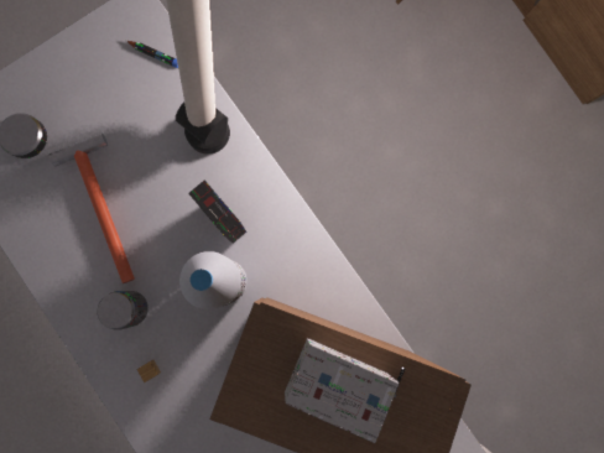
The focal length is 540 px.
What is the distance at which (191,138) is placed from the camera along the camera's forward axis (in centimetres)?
104.5

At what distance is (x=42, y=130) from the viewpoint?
1.05m

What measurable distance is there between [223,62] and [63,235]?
1102mm

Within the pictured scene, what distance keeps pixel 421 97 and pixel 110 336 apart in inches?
55.19

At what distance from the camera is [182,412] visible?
3.350ft

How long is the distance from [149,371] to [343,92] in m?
1.29

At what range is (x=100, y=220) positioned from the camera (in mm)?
1032

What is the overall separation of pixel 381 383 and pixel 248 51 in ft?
5.16

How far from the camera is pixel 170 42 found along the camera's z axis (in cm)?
110.1

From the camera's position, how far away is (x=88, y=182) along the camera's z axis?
103.7 cm

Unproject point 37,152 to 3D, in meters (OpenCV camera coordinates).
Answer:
(-0.522, -0.146, 1.055)

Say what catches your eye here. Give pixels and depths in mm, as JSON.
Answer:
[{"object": "box", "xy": [340, 390], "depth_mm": 644}, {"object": "jar", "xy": [121, 310], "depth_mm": 939}, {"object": "hammer", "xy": [95, 197], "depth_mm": 1035}, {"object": "bottle", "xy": [212, 280], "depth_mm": 748}]

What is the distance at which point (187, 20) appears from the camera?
650 mm

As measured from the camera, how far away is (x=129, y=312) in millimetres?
939

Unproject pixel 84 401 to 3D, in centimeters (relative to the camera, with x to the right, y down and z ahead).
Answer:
(-72.7, 58.6, 179.8)
